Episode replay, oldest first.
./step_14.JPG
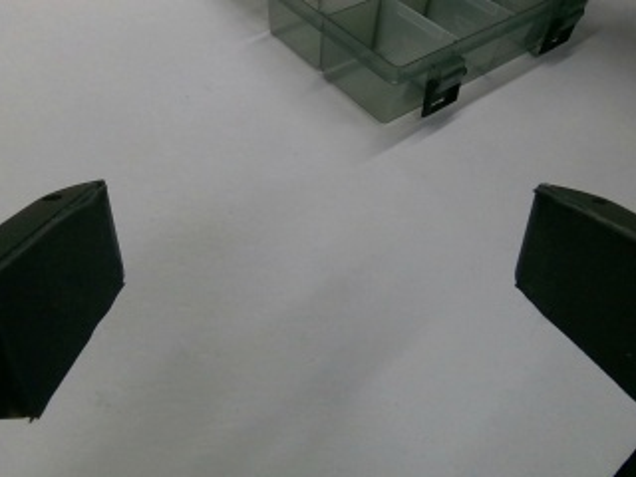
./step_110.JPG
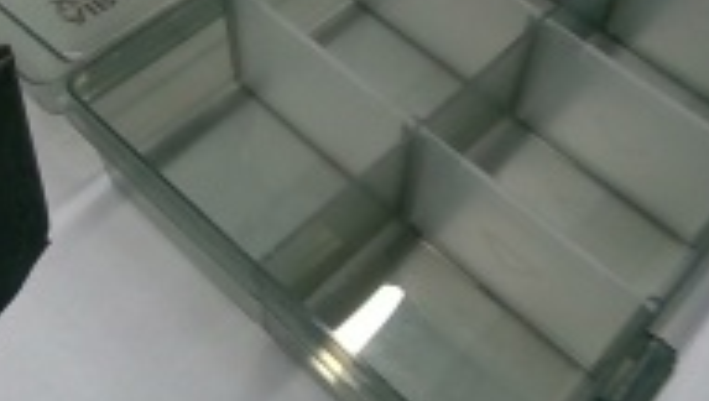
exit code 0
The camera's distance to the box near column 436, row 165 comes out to seven inches.
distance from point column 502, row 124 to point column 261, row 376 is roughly four inches
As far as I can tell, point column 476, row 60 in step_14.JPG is eleven inches from the camera.
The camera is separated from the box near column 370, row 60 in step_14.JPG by nine inches.
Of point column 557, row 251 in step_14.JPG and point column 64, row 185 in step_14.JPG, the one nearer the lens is point column 557, row 251 in step_14.JPG.
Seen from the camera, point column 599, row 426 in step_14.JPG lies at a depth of seven inches.
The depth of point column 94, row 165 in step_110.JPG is nine inches.
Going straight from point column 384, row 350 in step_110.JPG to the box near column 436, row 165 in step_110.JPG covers two inches.
